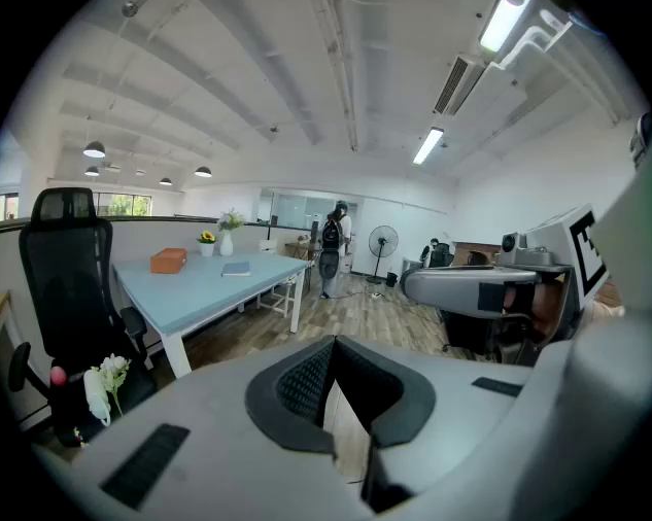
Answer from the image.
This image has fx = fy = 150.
Input: Tell me: pixel (459, 246) or pixel (321, 202), which is nearer the camera? Tell me briefly.
Output: Should be pixel (459, 246).
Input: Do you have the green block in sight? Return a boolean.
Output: false
